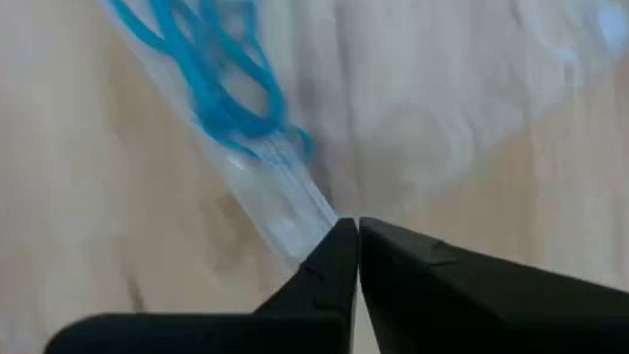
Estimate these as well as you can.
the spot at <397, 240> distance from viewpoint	85 mm
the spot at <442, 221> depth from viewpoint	151 mm
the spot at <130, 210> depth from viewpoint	139 mm
